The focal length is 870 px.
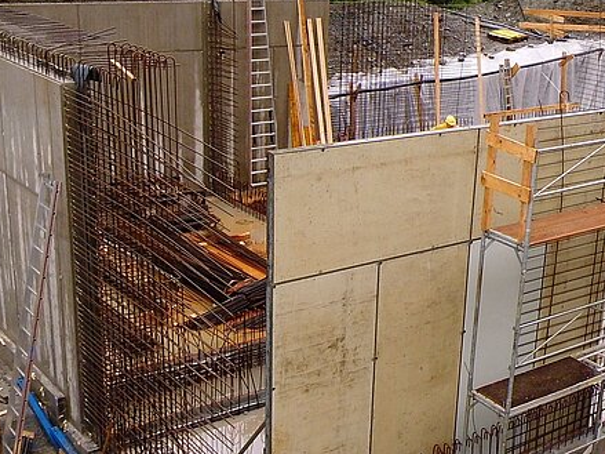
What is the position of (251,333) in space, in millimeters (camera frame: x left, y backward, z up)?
(581, -10574, -1250)

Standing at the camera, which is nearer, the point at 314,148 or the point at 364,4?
the point at 314,148

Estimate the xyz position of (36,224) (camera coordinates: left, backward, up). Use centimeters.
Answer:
(272, -945, 4)

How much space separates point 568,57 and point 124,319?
421 inches

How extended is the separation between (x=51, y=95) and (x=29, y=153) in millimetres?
1047

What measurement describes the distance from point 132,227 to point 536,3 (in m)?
21.1

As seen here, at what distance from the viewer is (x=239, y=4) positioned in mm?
15322

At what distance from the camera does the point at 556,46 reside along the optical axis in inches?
720

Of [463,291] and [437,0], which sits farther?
[437,0]

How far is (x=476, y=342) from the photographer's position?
802cm

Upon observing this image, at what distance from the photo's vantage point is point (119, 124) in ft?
28.3

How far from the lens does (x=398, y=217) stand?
739 cm

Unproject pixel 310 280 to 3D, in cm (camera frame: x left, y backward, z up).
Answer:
(-8, -709, -43)

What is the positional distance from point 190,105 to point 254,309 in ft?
18.5

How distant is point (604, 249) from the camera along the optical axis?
8.77 metres

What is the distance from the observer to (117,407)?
883cm

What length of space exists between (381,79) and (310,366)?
9171mm

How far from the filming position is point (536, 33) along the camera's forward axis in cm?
2056

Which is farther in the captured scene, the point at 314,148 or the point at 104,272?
the point at 104,272

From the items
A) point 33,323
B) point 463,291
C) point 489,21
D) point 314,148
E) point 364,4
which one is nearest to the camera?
point 314,148

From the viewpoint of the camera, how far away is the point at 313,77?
10.9 m

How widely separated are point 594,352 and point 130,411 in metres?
4.65

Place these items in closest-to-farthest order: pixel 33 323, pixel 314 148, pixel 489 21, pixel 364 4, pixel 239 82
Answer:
1. pixel 314 148
2. pixel 33 323
3. pixel 239 82
4. pixel 364 4
5. pixel 489 21
